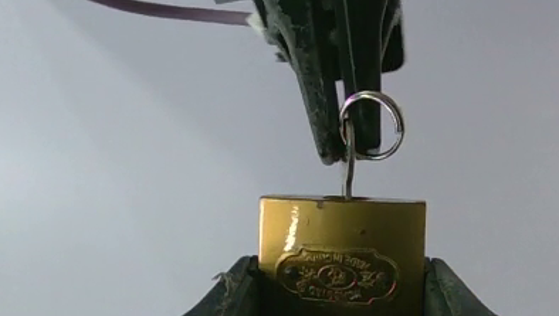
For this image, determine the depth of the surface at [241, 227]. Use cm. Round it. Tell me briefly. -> About 76 cm.
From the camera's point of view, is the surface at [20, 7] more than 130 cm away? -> nope
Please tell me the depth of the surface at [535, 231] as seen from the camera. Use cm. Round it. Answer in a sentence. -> It's about 67 cm away.
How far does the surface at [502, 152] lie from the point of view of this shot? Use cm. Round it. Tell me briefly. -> Depth: 70 cm.
